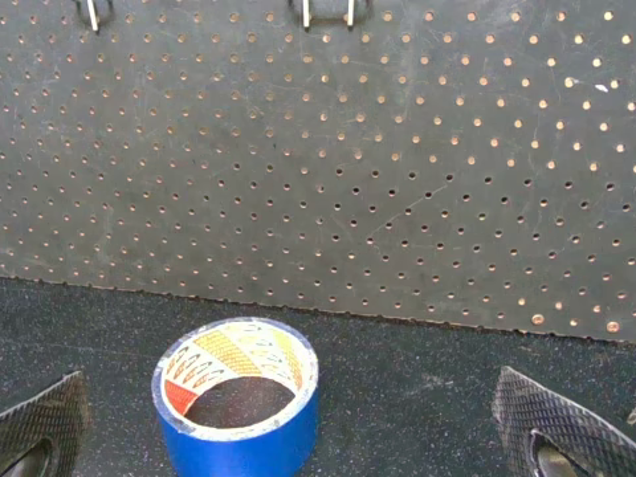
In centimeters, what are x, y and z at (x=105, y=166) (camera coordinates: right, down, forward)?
(-17.1, -5.8, 33.8)

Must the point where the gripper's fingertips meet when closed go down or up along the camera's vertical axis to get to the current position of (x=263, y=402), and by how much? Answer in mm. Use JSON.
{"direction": "down", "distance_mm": 75}

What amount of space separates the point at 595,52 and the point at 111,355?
37.5 cm

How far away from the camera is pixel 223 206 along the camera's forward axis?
13.24 inches

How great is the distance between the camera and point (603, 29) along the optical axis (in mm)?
261

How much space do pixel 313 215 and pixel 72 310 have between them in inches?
8.68

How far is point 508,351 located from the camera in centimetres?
32.2

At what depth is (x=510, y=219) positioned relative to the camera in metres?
0.31

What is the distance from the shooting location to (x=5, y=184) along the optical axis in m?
0.36

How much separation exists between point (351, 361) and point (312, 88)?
7.57 inches

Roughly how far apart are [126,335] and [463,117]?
291 millimetres

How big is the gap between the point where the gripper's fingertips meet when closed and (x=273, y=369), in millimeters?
199

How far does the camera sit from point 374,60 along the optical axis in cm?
28.4

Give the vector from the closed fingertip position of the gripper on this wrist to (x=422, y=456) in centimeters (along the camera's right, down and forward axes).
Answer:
(6.5, 9.3, 15.1)

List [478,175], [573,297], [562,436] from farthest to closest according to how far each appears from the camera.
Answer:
[573,297] > [478,175] > [562,436]

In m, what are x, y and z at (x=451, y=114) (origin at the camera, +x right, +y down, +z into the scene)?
(0.086, -0.081, 0.289)

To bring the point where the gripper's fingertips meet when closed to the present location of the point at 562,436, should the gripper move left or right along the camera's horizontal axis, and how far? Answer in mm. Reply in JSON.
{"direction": "right", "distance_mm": 48}

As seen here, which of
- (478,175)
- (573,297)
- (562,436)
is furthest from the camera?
(573,297)

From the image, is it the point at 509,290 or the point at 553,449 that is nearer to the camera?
the point at 553,449

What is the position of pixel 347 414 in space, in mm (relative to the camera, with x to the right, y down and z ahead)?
(18, 110, 273)

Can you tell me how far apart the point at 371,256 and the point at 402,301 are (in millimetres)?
44

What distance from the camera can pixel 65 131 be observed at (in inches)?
13.10

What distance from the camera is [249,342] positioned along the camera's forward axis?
10.90 inches

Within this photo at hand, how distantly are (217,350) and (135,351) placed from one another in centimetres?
8.4

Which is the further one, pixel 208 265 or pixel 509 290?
pixel 208 265

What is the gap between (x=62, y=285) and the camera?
0.38 metres
